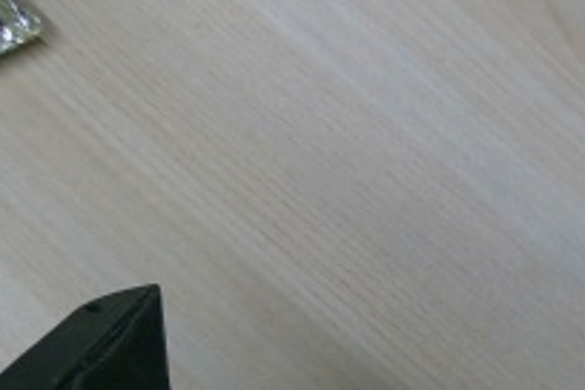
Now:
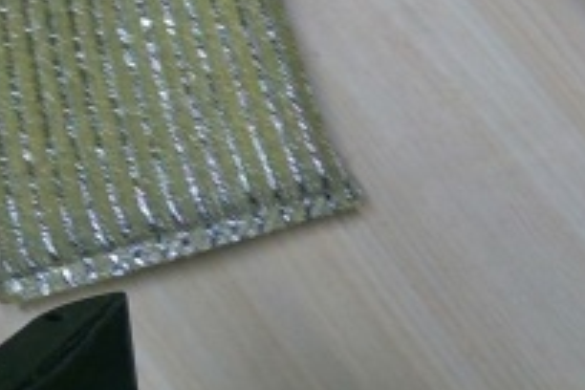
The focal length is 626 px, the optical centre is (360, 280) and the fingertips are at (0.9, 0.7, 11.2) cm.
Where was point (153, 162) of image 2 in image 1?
out of view
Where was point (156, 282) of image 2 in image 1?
out of view
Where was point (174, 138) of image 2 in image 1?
out of view
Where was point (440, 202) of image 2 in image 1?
[131, 20]
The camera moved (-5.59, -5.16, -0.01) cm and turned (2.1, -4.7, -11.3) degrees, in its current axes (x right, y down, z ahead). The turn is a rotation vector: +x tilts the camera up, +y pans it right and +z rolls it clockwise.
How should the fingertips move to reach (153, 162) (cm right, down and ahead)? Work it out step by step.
Match in image 1: out of view, so can't triangulate
Estimated depth ≈ 17.2 cm
Right of the camera = (x - centre x) * depth / focal length = (153 - 360) * 17.2 / 626 = -5.7 cm
Down from the camera = (y - centre y) * depth / focal length = (162 - 280) * 17.2 / 626 = -3.2 cm
From the fingertips = (right, down, depth) - fingertips = (-5.7, -3.2, 17.2) - (0.9, 0.7, 11.2) = (-6.6, -3.9, 6.0) cm
Would the fingertips close on that exact spot? no
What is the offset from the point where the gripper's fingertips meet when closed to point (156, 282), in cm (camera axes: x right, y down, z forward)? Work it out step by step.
Match in image 1: out of view, so can't triangulate
Estimated depth ≈ 16.5 cm
Right of the camera = (x - centre x) * depth / focal length = (156 - 360) * 16.5 / 626 = -5.4 cm
Down from the camera = (y - centre y) * depth / focal length = (282 - 280) * 16.5 / 626 = 0.1 cm
From the fingertips = (right, down, depth) - fingertips = (-5.4, 0.1, 16.5) - (0.9, 0.7, 11.2) = (-6.3, -0.6, 5.3) cm
Would the fingertips close on that exact spot? no
